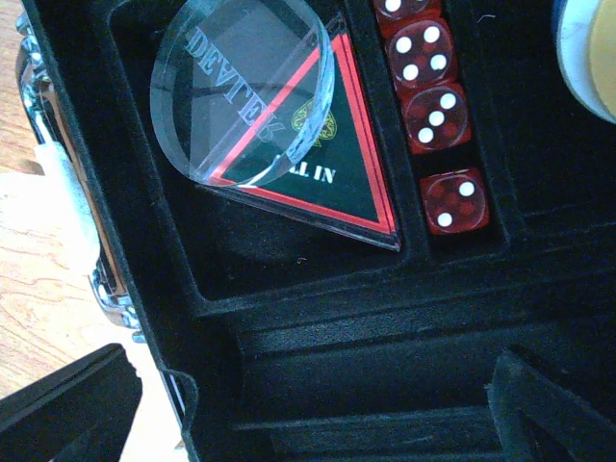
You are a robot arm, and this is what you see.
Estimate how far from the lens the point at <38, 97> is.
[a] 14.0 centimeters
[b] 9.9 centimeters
a
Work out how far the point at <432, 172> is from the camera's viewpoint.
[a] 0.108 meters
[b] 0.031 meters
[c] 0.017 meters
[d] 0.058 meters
a
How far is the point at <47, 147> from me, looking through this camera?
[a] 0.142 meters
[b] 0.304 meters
a
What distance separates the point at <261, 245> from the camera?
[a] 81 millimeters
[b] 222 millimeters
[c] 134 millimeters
c
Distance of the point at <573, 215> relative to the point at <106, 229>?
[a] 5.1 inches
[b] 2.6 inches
a
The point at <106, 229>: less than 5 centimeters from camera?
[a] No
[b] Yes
a
